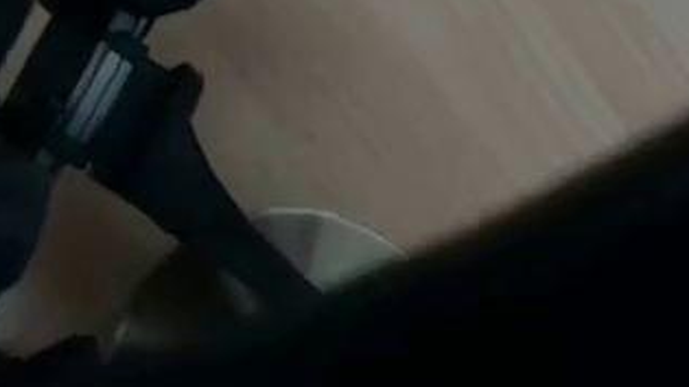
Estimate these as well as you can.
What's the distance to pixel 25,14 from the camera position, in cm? about 8.1 centimetres
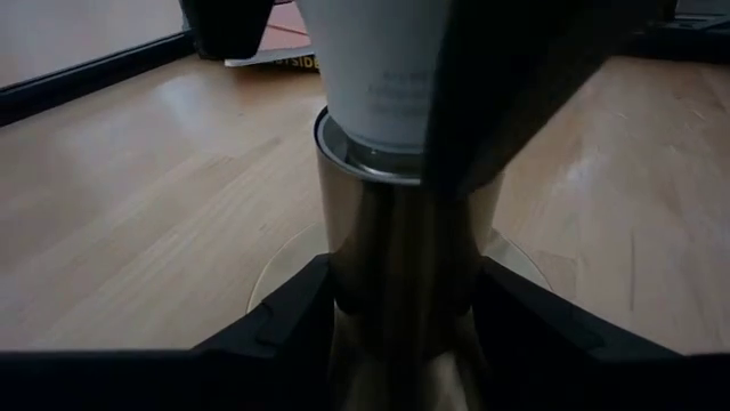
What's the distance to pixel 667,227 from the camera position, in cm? about 15.8 centimetres
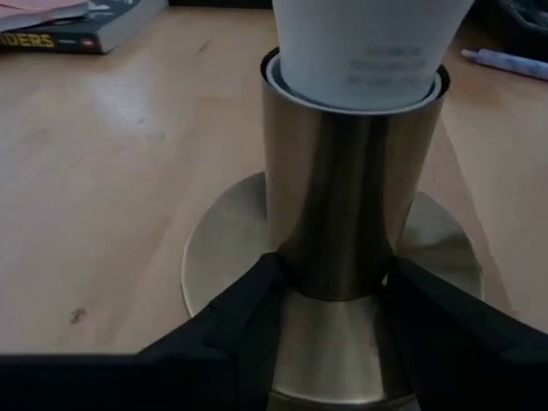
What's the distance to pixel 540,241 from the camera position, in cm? about 14.5 centimetres
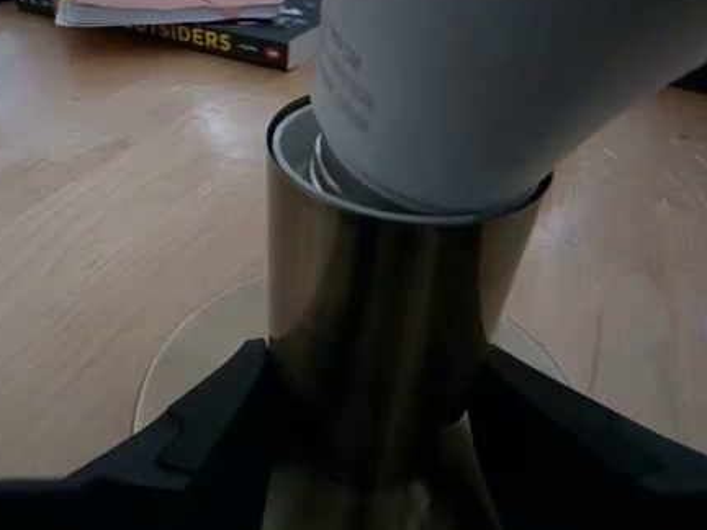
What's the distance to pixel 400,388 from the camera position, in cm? about 8.3 centimetres
